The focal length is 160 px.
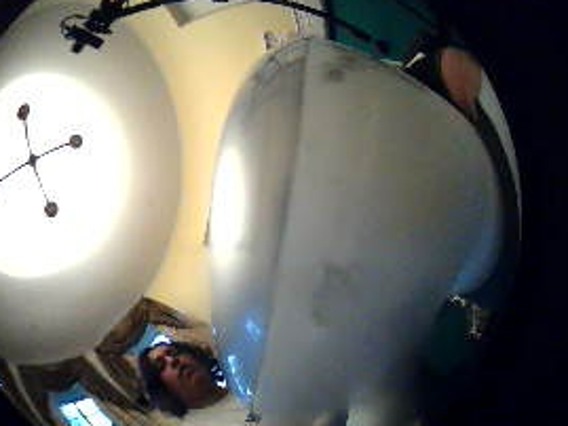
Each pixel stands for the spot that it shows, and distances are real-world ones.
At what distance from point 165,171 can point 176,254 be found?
1.91m

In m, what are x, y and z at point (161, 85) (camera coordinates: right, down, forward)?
(-2.404, -2.829, 2.227)

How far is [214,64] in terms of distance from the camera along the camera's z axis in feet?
6.86

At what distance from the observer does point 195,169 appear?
11.103 feet

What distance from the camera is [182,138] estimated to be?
10.194ft

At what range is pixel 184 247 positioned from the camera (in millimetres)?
3123

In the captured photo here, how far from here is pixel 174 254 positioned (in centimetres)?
304.8

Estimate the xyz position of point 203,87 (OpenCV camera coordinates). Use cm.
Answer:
(-140.6, -250.9, 241.3)

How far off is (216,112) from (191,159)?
1286 millimetres

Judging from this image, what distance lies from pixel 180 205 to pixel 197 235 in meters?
1.00

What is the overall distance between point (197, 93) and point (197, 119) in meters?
0.55

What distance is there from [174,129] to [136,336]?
14.101ft

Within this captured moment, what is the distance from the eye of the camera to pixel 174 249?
10.185 feet

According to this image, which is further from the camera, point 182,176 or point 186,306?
point 182,176

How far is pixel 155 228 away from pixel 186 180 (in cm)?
143.0

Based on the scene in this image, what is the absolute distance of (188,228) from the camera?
3322 millimetres

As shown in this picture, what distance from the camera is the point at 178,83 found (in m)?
2.31

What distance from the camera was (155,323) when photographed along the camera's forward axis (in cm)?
185.1

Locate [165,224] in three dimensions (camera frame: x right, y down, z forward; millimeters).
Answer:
(-2657, 276, 3074)

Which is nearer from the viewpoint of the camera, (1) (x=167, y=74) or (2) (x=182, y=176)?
(1) (x=167, y=74)
